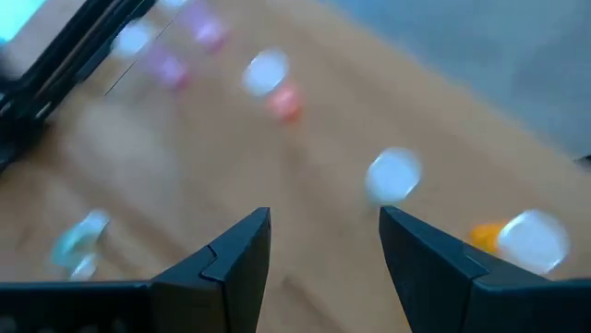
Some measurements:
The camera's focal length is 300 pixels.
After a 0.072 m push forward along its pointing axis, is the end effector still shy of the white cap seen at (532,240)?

Nope

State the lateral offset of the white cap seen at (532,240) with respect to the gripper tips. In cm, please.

Maybe 11 cm right.

